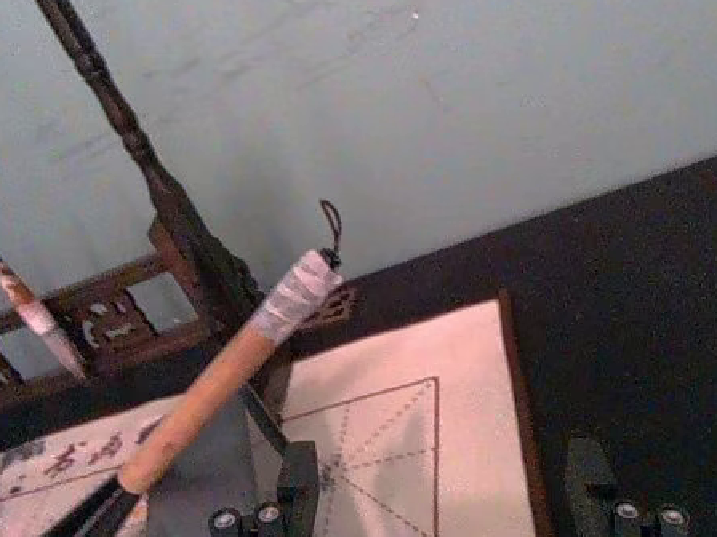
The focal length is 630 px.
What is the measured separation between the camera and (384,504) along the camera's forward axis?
27.0cm

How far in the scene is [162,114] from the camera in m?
0.429

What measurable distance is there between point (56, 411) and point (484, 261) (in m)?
0.329

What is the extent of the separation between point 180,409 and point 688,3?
0.357 metres

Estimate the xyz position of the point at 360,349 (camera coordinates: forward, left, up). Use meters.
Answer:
(0.381, -0.002, -0.048)

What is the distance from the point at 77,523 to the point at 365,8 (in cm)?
30.8

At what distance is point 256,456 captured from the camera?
0.248 m

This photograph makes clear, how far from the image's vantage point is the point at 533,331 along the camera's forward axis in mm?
327

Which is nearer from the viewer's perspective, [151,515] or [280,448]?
[151,515]

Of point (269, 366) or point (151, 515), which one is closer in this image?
point (151, 515)

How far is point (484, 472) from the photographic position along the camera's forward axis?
260mm

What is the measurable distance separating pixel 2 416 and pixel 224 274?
0.274 m

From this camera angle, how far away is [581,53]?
37.9 cm

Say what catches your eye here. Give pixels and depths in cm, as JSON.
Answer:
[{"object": "handle", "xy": [226, 381], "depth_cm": 22.8}]

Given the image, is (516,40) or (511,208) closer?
(516,40)

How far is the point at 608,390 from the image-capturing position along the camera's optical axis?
26.8cm

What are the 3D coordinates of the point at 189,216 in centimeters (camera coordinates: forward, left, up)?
(33.6, 8.7, 2.7)

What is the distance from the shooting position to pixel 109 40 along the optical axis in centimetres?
40.8
